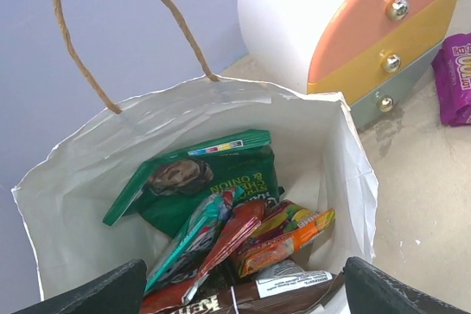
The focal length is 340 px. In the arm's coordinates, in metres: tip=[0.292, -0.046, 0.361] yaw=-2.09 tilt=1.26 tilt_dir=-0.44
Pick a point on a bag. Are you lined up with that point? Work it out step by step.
Bag: pixel (65, 196)
Where the gripper would land if it went straight down: (290, 305)
Gap right in the image ≈ -0.185 m
Gap up in the image ≈ 0.090 m
Image right, in the arm's axes = (cos(yaw), sin(yaw)) = (cos(-2.09), sin(-2.09)) = (-0.496, -0.868)
Image up, in the arm's axes = (-sin(yaw), cos(yaw)) = (0.868, -0.496)
Move = gap right * image right + gap up * image up = -0.185 * (-0.496, -0.868) + 0.090 * (0.868, -0.496) = (0.170, 0.116) m
Goal = tip + move = (0.292, -0.046) + (0.170, 0.116) = (0.462, 0.070) m
Distance to move = sqrt(0.170^2 + 0.116^2) = 0.206 m
Lined up (within 0.02 m)? 0.206 >= 0.02, so no
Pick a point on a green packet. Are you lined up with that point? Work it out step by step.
Green packet: pixel (173, 182)
Where the gripper would land if it went straight down: (290, 305)
Gap right in the image ≈ -0.140 m
Gap up in the image ≈ 0.149 m
Image right, in the arm's axes = (cos(yaw), sin(yaw)) = (cos(-2.09), sin(-2.09)) = (-0.496, -0.868)
Image up, in the arm's axes = (-sin(yaw), cos(yaw)) = (0.868, -0.496)
Move = gap right * image right + gap up * image up = -0.140 * (-0.496, -0.868) + 0.149 * (0.868, -0.496) = (0.199, 0.048) m
Goal = tip + move = (0.292, -0.046) + (0.199, 0.048) = (0.491, 0.002) m
Distance to move = sqrt(0.199^2 + 0.048^2) = 0.205 m
Lined up (within 0.02 m)? 0.205 >= 0.02, so no
